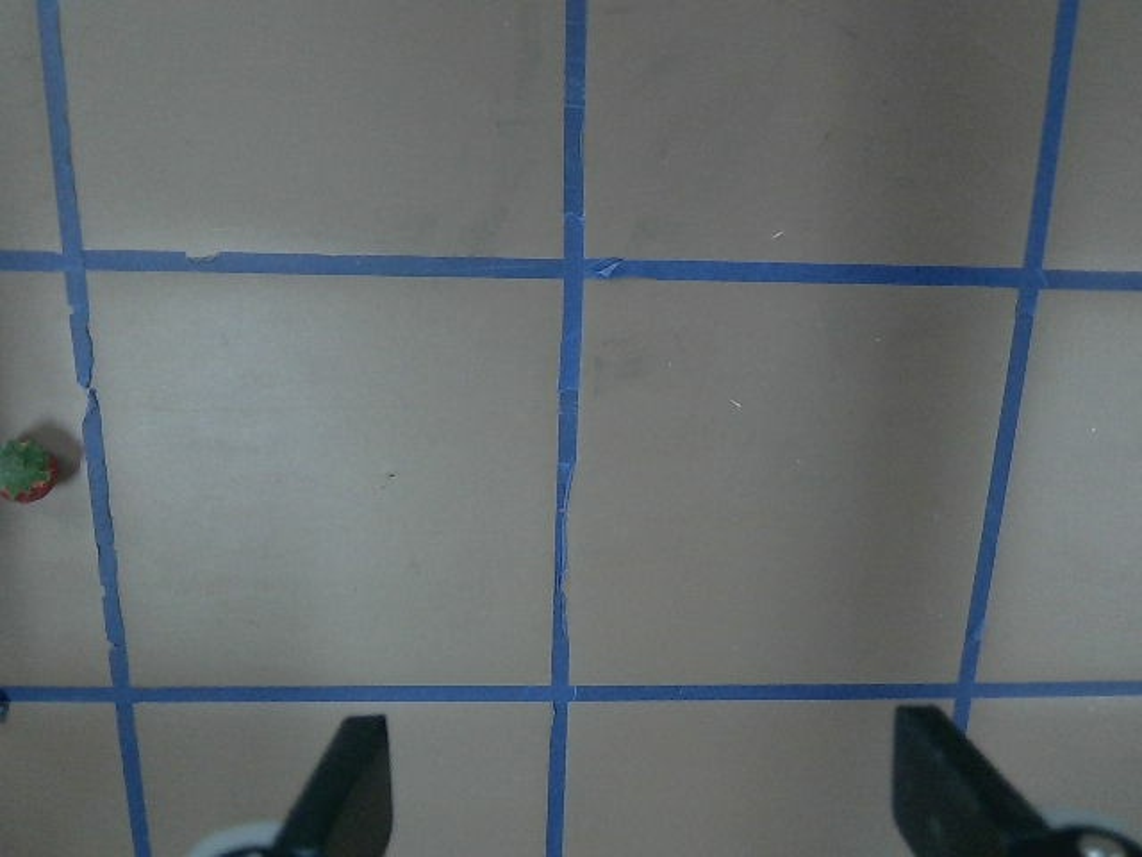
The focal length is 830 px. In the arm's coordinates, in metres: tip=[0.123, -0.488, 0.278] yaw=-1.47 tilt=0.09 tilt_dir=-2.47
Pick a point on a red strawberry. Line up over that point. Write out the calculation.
Red strawberry: pixel (29, 468)
Going straight down, the gripper lands at: (574, 445)
Gap right in the image ~ -0.263 m
Gap up in the image ~ 0.003 m
Image right, in the arm's axes = (cos(yaw), sin(yaw)) = (cos(-1.47), sin(-1.47)) = (0.101, -0.995)
Image up, in the arm's axes = (-sin(yaw), cos(yaw)) = (0.995, 0.101)
Move = gap right * image right + gap up * image up = -0.263 * (0.101, -0.995) + 0.003 * (0.995, 0.101) = (-0.024, 0.262) m
Goal = tip + move = (0.123, -0.488) + (-0.024, 0.262) = (0.099, -0.226) m
Length of the move = sqrt((-0.024)**2 + 0.262**2) = 0.263 m
Lined up already (within 0.02 m)? 0.263 >= 0.02, so no
